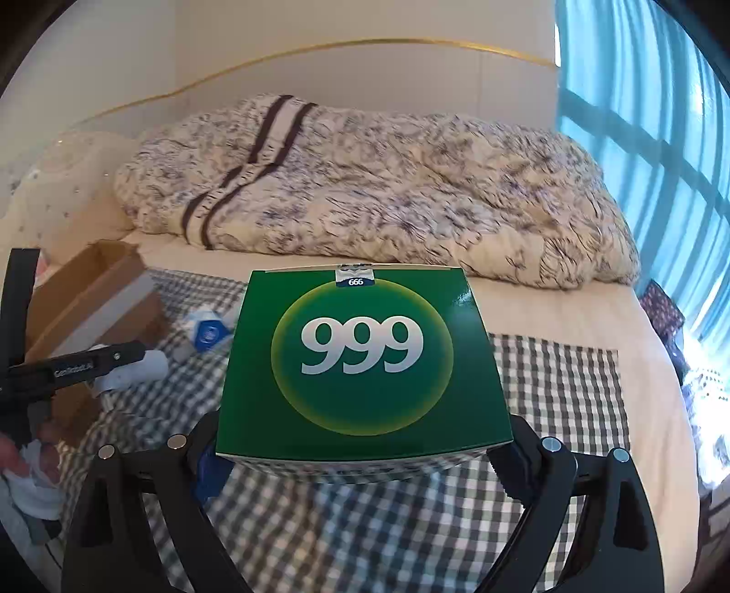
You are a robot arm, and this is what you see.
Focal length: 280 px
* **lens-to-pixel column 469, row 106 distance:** 0.861 meters
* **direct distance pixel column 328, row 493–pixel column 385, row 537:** 0.063 meters
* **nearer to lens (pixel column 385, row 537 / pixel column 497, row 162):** pixel column 385, row 537
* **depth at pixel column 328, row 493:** 0.202 meters
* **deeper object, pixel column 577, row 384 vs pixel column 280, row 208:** pixel column 280, row 208
